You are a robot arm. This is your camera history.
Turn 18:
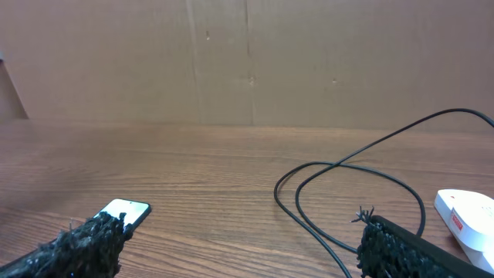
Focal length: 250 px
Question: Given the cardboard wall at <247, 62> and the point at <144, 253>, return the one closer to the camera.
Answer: point at <144, 253>

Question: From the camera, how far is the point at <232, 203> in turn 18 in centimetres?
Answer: 38.5

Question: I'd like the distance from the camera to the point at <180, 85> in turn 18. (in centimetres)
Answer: 66.0

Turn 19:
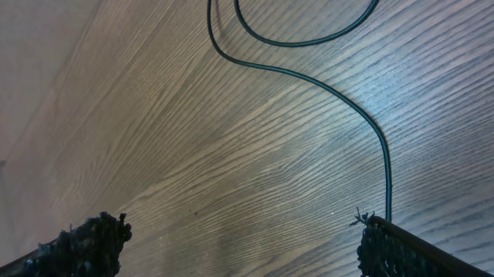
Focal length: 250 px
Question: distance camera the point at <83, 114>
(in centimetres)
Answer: 53.1

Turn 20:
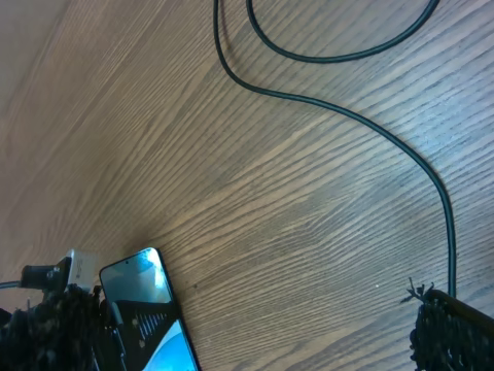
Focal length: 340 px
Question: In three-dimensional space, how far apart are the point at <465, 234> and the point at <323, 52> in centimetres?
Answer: 17.4

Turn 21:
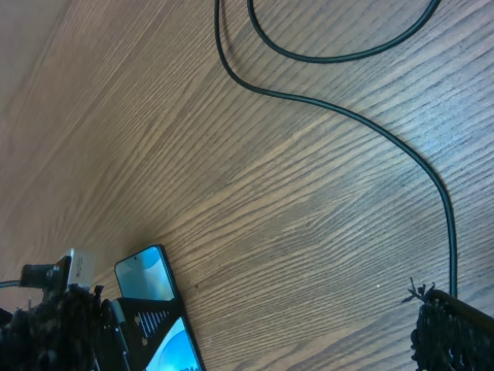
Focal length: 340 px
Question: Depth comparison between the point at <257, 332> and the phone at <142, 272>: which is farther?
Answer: phone at <142, 272>

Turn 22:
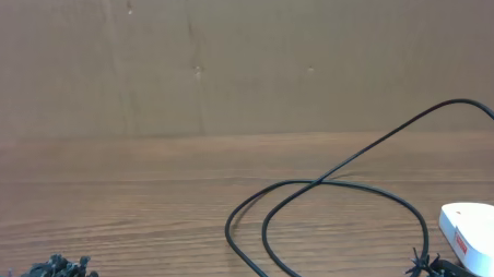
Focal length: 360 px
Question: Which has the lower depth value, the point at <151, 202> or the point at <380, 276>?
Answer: point at <380, 276>

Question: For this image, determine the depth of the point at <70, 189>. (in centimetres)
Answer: 51.7

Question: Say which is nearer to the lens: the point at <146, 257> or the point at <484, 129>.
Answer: point at <146, 257>

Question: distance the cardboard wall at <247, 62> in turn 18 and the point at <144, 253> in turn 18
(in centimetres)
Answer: 44.7

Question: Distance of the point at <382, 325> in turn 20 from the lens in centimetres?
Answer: 25.4

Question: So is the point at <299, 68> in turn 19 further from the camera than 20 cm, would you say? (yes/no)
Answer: Yes.

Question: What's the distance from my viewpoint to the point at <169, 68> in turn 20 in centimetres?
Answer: 37.4

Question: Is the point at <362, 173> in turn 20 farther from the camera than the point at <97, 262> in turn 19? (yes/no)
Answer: Yes.

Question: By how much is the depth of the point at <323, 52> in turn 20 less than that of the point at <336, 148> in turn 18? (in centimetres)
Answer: 24.0

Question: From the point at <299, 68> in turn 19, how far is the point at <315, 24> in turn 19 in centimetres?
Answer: 4.6

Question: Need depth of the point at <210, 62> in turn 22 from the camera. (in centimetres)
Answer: 60.5

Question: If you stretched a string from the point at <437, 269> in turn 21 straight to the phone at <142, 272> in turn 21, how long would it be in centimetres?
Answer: 31.3

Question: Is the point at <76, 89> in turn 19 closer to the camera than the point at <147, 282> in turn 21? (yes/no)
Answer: No.

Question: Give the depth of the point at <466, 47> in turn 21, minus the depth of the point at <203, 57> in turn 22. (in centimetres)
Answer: -38.7

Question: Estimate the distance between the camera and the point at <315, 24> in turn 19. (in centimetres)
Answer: 26.0

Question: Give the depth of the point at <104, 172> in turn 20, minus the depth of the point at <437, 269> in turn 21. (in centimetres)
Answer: 22.3

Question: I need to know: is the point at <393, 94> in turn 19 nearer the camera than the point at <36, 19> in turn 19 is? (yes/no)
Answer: Yes.

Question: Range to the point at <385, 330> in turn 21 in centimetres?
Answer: 25.4

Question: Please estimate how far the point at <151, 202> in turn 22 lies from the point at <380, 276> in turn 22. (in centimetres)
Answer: 29.1

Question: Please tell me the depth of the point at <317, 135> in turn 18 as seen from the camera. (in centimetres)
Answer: 57.0

